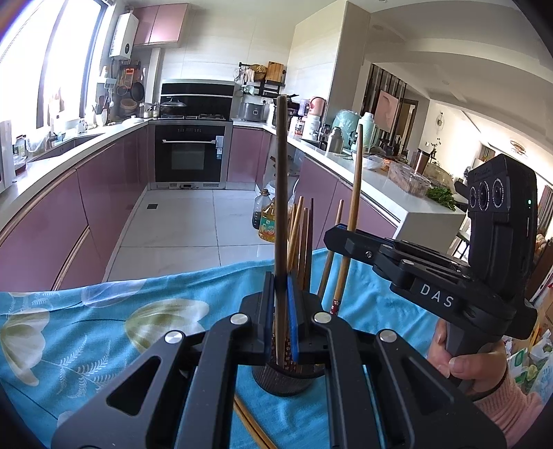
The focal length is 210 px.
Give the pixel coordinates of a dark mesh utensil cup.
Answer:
(287, 382)

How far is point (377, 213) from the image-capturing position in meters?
0.733

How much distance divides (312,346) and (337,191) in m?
0.977

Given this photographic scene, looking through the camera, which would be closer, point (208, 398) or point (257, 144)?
point (208, 398)

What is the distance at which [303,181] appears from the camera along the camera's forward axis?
1339 millimetres

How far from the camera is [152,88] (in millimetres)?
1860

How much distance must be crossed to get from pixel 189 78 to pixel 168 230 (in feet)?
5.970

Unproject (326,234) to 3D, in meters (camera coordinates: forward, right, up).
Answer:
(0.163, 0.037, -0.009)

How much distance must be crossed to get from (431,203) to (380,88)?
10.692 feet

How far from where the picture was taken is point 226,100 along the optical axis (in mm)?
2215

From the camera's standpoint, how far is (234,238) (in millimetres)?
1693

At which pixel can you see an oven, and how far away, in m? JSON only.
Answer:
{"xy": [190, 154], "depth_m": 2.063}

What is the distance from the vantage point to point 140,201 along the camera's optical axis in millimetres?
1824

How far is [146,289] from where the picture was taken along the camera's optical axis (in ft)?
0.929

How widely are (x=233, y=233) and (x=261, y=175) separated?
87.0 centimetres

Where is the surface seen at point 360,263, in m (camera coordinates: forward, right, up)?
(0.464, 0.189, -0.093)

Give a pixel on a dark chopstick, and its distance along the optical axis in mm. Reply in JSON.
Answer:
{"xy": [282, 180], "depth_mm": 97}

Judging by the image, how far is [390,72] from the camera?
2681 mm

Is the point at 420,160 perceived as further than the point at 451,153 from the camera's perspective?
No

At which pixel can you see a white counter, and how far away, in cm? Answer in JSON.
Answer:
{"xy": [411, 197], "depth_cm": 76.9}

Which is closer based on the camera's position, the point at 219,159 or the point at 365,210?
the point at 365,210

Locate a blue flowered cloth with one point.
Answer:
(104, 328)
